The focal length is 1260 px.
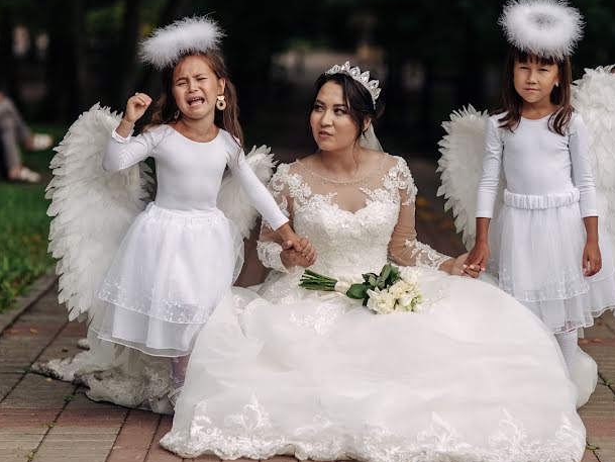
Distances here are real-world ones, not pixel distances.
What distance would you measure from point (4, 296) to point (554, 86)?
4.51 metres

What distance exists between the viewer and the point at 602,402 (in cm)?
636

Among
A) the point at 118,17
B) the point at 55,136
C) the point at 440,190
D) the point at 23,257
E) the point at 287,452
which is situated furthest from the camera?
the point at 118,17

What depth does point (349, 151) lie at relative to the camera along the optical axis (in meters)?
6.01

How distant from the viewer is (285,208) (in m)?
6.12

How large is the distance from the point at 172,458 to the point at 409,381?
107 centimetres

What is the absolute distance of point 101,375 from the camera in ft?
21.2

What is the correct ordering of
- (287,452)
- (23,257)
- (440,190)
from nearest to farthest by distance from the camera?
(287,452)
(440,190)
(23,257)

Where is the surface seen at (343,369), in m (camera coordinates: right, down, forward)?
(0.16, 0.61, 5.49)

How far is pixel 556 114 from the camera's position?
235 inches

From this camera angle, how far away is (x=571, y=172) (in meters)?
6.09

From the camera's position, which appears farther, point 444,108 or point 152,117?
point 444,108

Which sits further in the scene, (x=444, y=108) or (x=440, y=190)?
(x=444, y=108)

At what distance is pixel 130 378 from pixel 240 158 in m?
1.28

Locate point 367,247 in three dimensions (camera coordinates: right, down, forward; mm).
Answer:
(287, 78, 6041)

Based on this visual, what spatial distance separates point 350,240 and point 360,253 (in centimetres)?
9

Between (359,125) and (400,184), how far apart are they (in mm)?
378

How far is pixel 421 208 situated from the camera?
14070 millimetres

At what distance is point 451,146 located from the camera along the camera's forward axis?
21.2 ft

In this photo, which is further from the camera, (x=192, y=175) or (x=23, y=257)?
(x=23, y=257)

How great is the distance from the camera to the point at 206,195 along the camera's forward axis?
234 inches

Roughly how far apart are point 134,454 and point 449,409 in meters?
1.37

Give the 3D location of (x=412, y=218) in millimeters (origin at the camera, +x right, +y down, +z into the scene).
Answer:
(521, -60, 6224)
